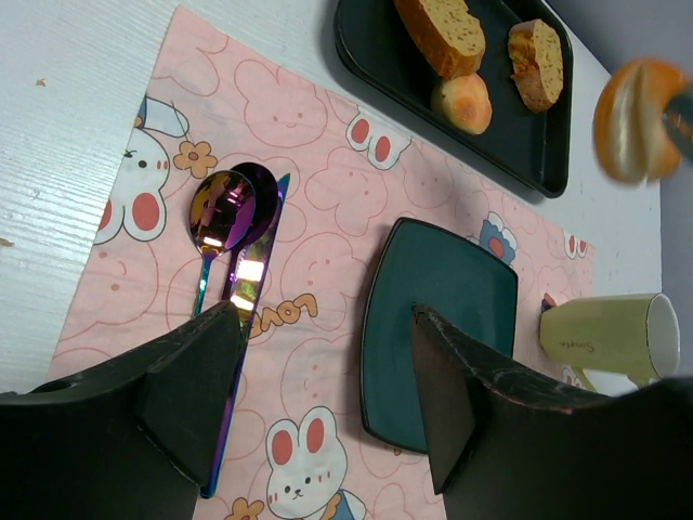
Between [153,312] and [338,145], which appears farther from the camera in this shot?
[338,145]

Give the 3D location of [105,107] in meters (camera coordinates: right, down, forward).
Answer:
(-0.137, -0.092, 0.247)

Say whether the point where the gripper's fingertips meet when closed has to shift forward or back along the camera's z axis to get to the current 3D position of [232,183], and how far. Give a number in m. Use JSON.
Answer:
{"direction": "forward", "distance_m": 0.103}

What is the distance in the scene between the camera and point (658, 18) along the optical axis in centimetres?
58.9

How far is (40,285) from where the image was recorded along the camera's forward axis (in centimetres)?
22.1

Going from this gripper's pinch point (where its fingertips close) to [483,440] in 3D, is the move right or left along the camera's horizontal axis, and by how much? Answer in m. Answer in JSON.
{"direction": "right", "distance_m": 0.031}

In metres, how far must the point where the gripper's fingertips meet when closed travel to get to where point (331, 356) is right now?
0.174

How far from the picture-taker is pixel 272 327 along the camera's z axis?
0.292 metres

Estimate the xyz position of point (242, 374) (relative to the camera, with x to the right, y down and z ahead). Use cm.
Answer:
(-6.3, 7.2, 27.7)

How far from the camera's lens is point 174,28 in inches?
10.80

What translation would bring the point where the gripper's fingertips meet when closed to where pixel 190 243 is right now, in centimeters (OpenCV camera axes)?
(-8.8, -3.0, 11.7)

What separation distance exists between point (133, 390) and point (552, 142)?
1.863 ft

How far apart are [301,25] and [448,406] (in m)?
0.329

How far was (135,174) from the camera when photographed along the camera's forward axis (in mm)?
253

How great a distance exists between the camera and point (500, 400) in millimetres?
67

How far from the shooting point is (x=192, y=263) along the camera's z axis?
266mm

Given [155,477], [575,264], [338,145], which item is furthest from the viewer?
[575,264]

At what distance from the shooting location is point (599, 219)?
0.596 meters

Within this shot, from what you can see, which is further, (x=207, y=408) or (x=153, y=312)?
(x=153, y=312)

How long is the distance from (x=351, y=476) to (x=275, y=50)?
0.324 metres

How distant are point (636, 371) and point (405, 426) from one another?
239 millimetres

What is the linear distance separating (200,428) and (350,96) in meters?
0.308

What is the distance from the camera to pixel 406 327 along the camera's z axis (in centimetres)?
34.7

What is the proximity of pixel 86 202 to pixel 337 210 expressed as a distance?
0.560ft

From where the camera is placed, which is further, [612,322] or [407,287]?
[612,322]

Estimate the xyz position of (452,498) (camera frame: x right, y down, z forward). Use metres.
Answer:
(0.026, 0.053, 0.096)

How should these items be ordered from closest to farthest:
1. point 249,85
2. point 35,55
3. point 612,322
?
point 35,55 < point 249,85 < point 612,322
